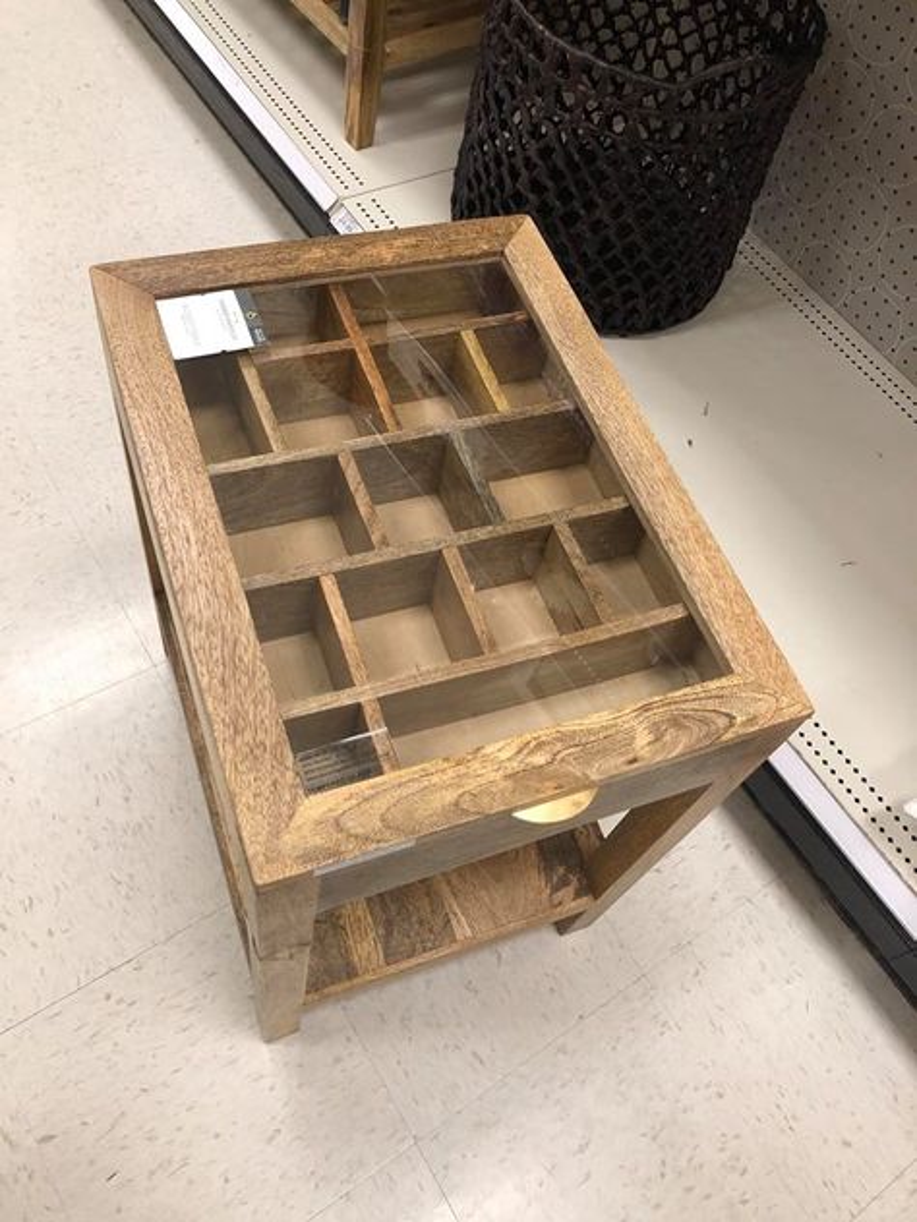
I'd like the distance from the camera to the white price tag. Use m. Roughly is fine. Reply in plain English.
About 1.3 m from the camera.
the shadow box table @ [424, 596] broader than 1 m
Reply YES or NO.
NO.
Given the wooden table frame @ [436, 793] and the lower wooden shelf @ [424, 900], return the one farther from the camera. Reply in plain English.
My answer is the lower wooden shelf.
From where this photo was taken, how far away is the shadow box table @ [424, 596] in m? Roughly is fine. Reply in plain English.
Roughly 1.2 m from the viewpoint.
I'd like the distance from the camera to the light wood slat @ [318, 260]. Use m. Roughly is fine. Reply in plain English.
The light wood slat @ [318, 260] sits about 1.3 m away.
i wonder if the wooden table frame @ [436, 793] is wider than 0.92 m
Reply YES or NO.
NO.
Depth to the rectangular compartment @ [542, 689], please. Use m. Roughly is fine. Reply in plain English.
Somewhere near 1.1 m.
